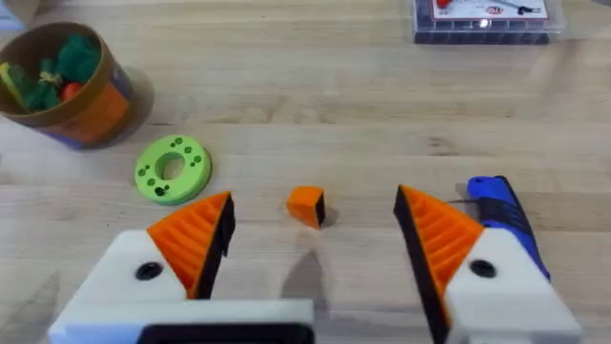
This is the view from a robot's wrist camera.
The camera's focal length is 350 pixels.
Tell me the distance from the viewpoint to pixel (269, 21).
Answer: 0.538 m
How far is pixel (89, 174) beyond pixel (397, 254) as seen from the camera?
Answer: 0.063 m
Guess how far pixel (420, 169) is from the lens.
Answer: 0.427 m
